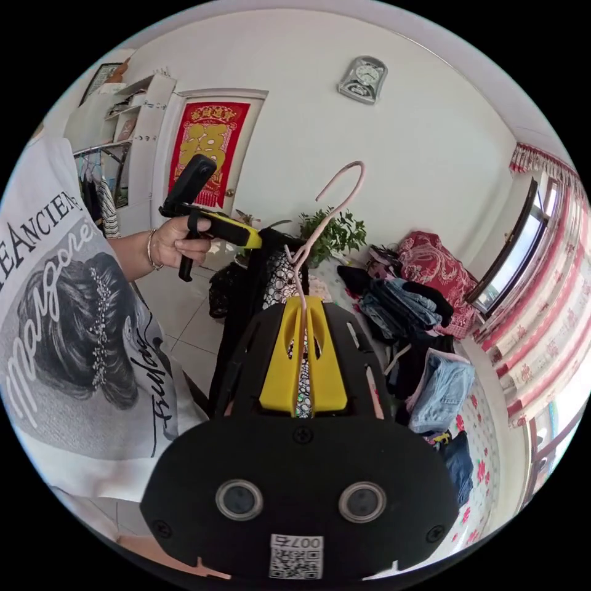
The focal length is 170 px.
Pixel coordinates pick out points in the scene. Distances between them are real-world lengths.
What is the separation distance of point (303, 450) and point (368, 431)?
0.021 metres

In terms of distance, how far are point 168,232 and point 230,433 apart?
265 mm

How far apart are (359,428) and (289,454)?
0.076 feet

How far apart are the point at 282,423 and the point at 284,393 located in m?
0.015

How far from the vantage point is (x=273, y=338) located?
85 mm

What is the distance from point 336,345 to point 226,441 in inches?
2.39

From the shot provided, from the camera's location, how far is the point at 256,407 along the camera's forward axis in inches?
2.34

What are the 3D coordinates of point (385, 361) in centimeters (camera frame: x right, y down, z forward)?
(49.6, 32.0, 82.6)

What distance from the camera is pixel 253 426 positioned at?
0.152 feet

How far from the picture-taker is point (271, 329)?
0.090m

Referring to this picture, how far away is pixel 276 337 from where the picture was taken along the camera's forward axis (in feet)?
0.283

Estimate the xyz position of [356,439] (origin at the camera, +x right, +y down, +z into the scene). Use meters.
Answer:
(0.019, 0.042, 0.041)

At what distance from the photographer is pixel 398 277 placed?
129.6cm

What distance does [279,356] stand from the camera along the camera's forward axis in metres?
0.077

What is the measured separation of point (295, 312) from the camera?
0.104m

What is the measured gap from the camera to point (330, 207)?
133.3 cm

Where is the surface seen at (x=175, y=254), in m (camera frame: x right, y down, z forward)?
(-0.184, -0.073, 0.227)
